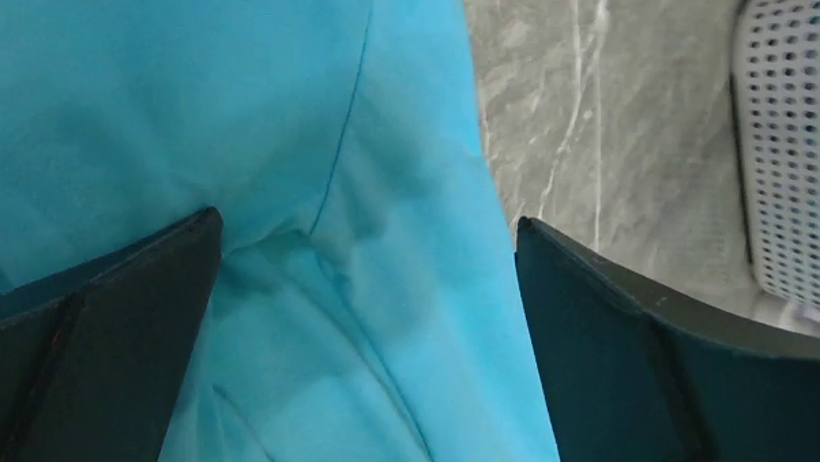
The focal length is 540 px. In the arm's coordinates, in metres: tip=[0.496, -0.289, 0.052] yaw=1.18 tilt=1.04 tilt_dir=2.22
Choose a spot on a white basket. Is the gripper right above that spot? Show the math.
White basket: pixel (775, 63)
Where the gripper would land: (306, 214)
Gap right in the picture ≈ 0.383 m
Gap up in the picture ≈ 0.082 m
Picture right, in the arm's axes = (cos(yaw), sin(yaw)) = (cos(1.18), sin(1.18)) = (0.381, 0.925)
Picture up, in the arm's axes = (-sin(yaw), cos(yaw)) = (-0.925, 0.381)
Move = gap right * picture right + gap up * picture up = 0.383 * (0.381, 0.925) + 0.082 * (-0.925, 0.381) = (0.070, 0.386) m
Target = tip + move = (0.496, -0.289) + (0.070, 0.386) = (0.566, 0.097) m
Distance to move = sqrt(0.070^2 + 0.386^2) = 0.392 m
Lined up (within 0.02 m)? 0.392 >= 0.02, so no
